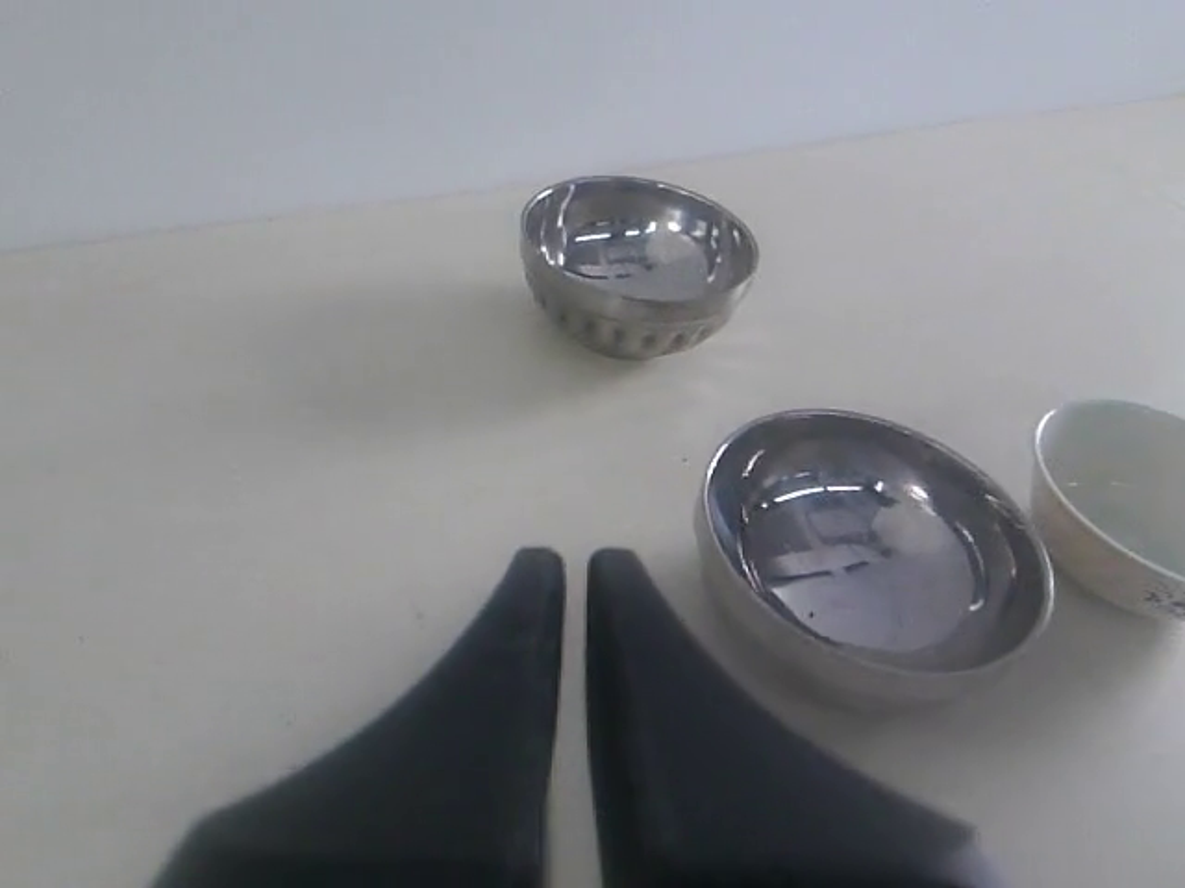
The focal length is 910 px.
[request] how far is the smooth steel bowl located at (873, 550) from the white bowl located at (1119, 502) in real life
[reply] 16.4 cm.
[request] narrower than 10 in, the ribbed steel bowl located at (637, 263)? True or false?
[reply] True.
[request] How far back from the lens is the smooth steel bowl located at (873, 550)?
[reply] 42.0 cm.
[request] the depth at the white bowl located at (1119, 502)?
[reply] 48.6 cm.
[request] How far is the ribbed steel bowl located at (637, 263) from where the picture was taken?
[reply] 58.6 cm.
